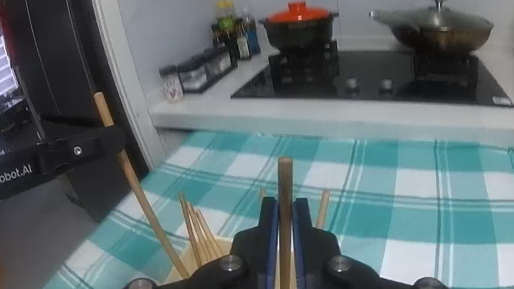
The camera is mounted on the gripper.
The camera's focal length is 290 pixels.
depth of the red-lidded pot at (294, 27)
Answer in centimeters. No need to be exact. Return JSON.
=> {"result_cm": 79}
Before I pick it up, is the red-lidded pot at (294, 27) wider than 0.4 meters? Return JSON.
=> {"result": false}
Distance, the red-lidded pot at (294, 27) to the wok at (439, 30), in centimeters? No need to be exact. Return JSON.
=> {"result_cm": 39}
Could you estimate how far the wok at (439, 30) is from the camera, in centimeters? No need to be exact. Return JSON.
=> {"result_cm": 59}
